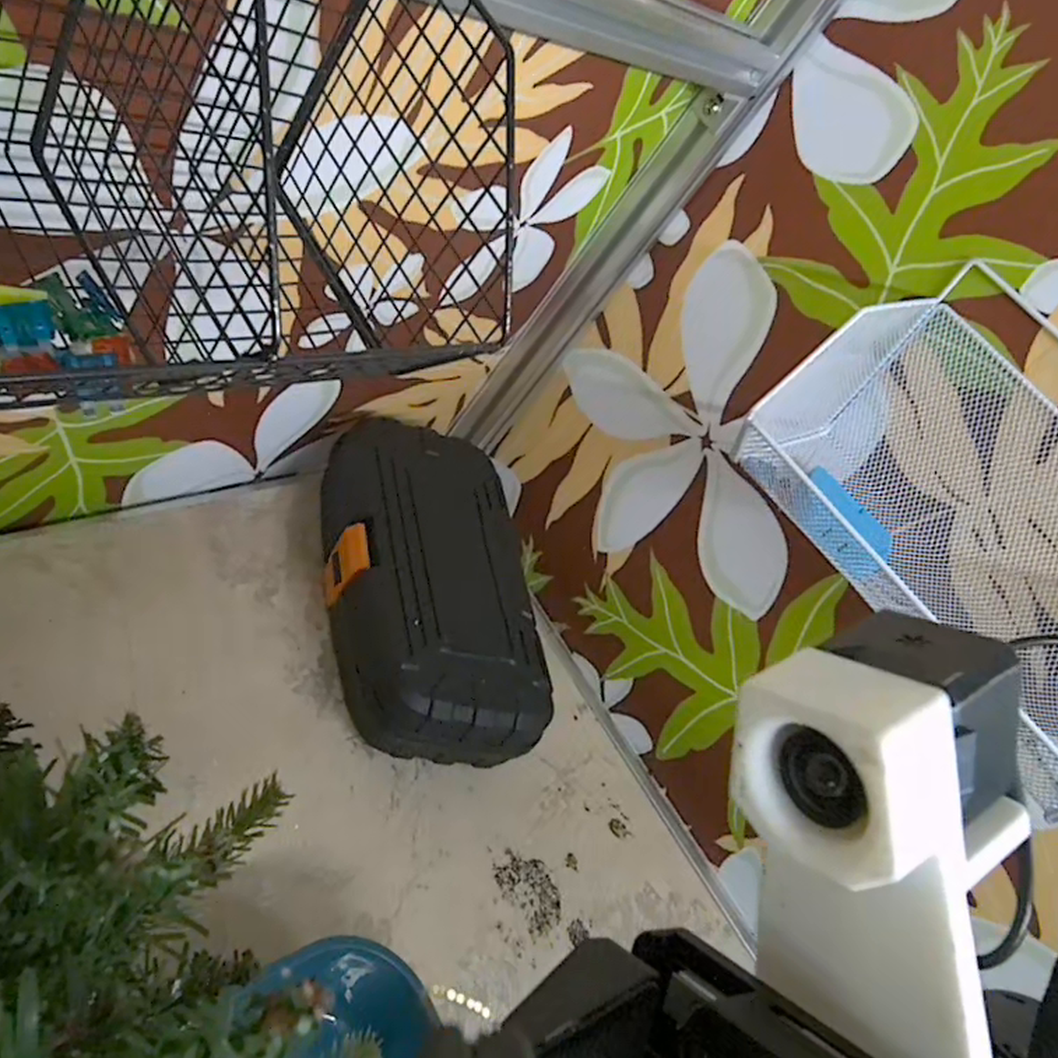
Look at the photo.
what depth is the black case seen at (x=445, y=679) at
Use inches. About 23.9in from the camera.
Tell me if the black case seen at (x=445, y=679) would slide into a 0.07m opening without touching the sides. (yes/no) No.
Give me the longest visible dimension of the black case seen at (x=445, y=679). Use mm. Best guess, 252mm.
